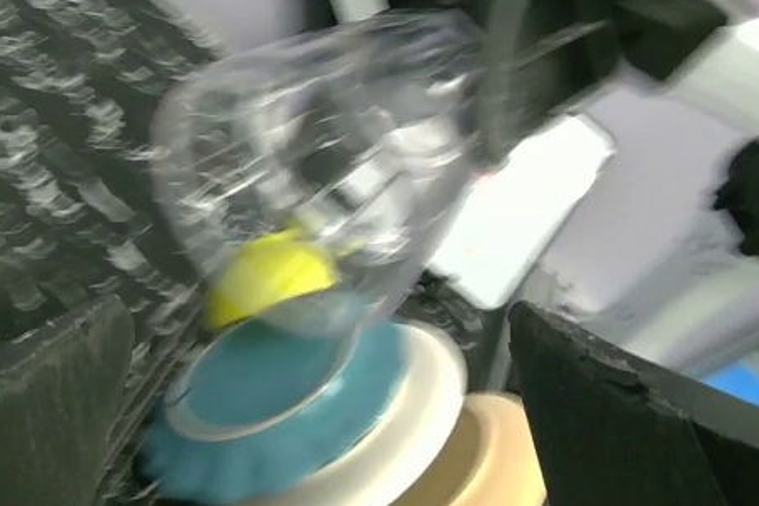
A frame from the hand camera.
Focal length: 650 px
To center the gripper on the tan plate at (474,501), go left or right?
Right
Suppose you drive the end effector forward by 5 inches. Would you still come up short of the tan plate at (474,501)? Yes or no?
No
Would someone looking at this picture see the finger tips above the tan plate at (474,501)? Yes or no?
Yes
